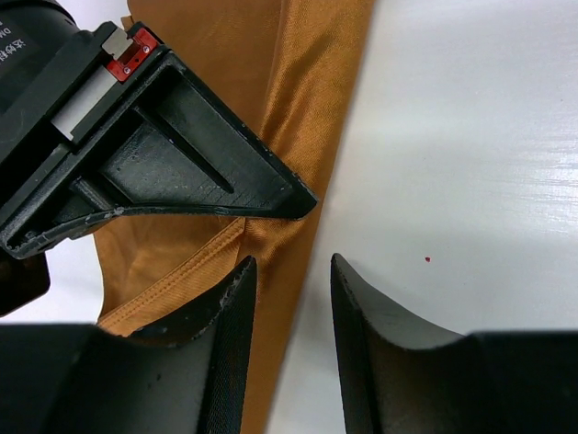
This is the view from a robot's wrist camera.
Tell me how far into the scene pixel (332, 275) sits, measured from the camera. (Unit: centimetres) Answer in a sentence.
Answer: Pixel (332, 275) lies at roughly 15.4 centimetres from the camera.
Are the camera and pixel (340, 124) separated by more than 30 centimetres? (yes/no)
Answer: no
Tell me the distance from the viewpoint to pixel (490, 149). (Unit: centimetres) Answer in a sentence.
Answer: In this image, the depth of pixel (490, 149) is roughly 13.3 centimetres.
Depth reading at pixel (564, 115)? (Unit: centimetres) Answer in a sentence.
Answer: The estimated depth of pixel (564, 115) from the camera is 12.0 centimetres.
